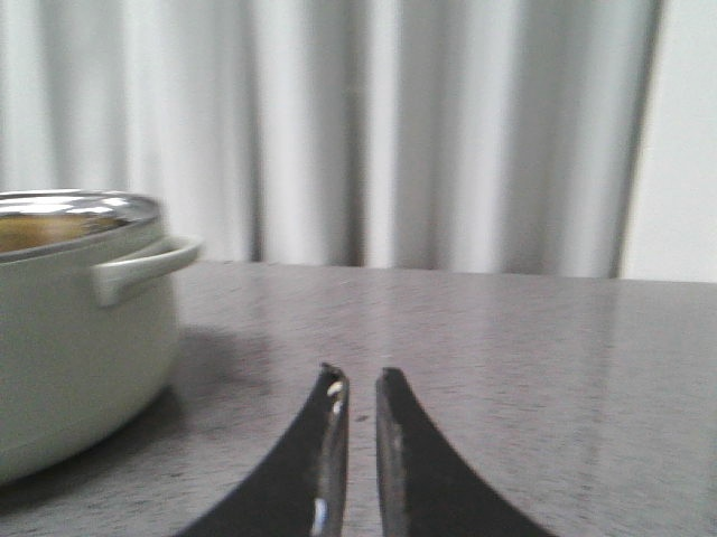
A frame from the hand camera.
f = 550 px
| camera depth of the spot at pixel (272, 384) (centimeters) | 41.5 |
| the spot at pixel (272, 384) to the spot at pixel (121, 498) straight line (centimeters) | 13.7 |
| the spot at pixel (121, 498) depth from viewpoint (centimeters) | 29.8 |
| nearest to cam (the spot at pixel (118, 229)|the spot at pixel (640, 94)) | spot at pixel (118, 229) |
